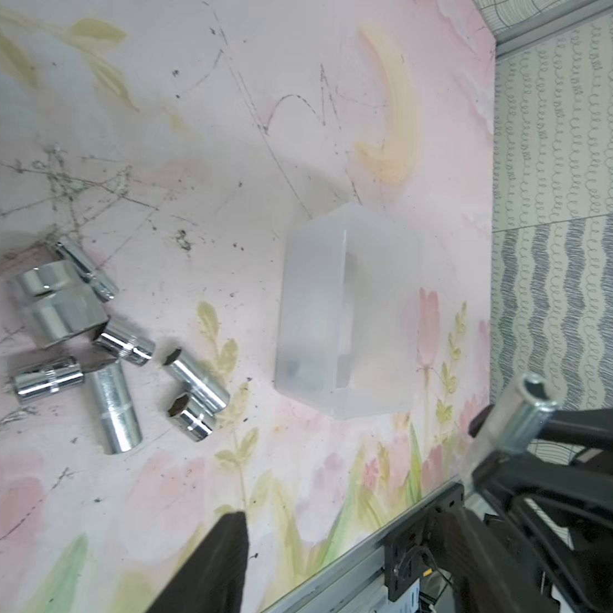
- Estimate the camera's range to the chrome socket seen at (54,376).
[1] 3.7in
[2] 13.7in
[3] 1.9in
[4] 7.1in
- [4] 7.1in
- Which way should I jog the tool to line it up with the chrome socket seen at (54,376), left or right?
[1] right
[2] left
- [2] left
